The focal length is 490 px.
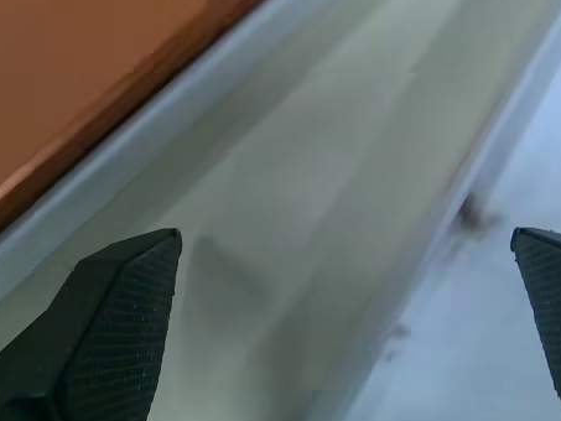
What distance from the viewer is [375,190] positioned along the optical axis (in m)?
0.125

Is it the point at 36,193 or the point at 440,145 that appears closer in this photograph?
the point at 36,193

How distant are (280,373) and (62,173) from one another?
0.063m

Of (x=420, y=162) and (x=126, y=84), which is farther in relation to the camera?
(x=420, y=162)

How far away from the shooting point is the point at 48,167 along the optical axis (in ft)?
0.288

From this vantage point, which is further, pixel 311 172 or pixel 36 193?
pixel 311 172

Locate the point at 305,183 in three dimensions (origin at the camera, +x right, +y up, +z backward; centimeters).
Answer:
(0.6, 0.7, -12.5)

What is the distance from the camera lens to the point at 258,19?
0.372 ft

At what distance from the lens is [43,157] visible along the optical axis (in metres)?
0.087

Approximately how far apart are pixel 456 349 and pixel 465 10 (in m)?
0.096

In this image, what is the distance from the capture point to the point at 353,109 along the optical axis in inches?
5.14

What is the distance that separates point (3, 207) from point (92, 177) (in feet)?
0.053

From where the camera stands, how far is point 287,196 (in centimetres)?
12.3

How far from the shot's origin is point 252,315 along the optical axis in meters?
0.115

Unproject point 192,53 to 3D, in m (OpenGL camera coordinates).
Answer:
(-0.018, 0.033, -0.104)

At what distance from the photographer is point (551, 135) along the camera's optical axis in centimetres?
12.7

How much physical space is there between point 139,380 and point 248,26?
0.078 meters

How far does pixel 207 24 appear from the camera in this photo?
3.98 inches

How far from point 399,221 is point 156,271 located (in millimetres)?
64

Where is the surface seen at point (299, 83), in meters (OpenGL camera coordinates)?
(0.005, 0.034, -0.130)

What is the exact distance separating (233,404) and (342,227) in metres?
0.049
